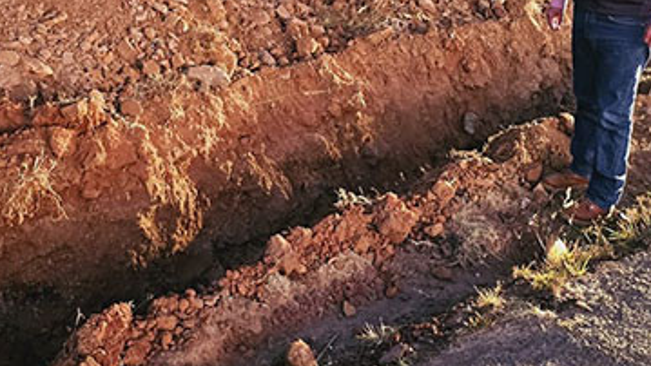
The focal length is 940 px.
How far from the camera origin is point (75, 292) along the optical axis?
4.92 metres

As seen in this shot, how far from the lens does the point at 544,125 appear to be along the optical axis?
223 inches

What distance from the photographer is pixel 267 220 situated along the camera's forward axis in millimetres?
5532

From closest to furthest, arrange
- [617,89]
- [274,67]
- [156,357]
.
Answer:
[156,357] < [617,89] < [274,67]

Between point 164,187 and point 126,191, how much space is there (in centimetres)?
22

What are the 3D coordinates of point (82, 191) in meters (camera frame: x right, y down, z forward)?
(-1.33, 0.04, 5.03)

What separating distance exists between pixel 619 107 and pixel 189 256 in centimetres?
240

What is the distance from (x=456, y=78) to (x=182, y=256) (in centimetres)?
241

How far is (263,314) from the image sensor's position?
428 cm

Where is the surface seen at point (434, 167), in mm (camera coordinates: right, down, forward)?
(658, -98, 5785)

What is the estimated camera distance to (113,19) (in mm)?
5614

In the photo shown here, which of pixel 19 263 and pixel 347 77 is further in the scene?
pixel 347 77

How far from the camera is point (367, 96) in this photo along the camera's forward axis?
19.9ft

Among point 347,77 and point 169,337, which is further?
point 347,77

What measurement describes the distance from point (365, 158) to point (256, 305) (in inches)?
75.6

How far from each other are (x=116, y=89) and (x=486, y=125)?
2.58 meters

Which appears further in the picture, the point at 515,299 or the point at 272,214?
the point at 272,214

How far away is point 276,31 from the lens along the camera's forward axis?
244 inches

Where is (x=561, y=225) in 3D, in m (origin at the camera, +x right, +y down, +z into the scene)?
(1.21, 0.22, 4.97)

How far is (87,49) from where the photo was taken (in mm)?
5407

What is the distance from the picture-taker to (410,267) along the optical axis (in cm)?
465

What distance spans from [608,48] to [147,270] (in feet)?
8.72

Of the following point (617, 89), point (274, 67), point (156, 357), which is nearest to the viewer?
point (156, 357)
